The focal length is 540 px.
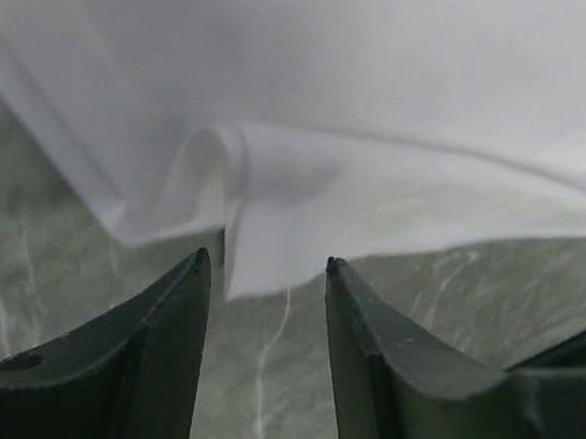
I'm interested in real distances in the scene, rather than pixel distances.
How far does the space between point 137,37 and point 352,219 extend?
0.341ft

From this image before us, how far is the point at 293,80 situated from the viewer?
162 millimetres

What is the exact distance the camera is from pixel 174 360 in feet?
0.348

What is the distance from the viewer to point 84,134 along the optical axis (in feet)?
0.496

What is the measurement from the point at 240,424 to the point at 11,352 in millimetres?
120

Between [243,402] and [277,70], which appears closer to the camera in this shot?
[277,70]

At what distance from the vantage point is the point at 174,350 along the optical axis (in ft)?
0.347

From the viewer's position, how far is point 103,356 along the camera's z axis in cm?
7.8

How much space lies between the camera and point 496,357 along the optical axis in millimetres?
315

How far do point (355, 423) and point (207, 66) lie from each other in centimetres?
10.6

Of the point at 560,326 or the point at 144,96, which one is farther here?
the point at 560,326

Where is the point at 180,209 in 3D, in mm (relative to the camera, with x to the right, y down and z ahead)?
(-37, -3, 178)

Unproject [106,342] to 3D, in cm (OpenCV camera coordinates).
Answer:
(-3.0, 2.0, 8.5)

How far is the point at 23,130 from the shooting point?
0.145 metres

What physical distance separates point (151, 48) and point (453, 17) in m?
0.094

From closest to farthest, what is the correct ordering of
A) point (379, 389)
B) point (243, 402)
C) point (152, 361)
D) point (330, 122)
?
point (379, 389), point (152, 361), point (330, 122), point (243, 402)

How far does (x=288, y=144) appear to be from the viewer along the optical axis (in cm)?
17.6

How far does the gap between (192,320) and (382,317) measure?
0.151 feet

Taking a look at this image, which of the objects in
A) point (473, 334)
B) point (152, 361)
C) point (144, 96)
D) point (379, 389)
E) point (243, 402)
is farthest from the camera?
point (473, 334)

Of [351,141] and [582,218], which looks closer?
[351,141]

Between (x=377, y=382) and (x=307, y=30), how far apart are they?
4.50 inches

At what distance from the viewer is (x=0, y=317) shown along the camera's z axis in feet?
0.591

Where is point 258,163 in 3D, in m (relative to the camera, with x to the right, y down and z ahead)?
(-0.011, -0.019, 0.176)
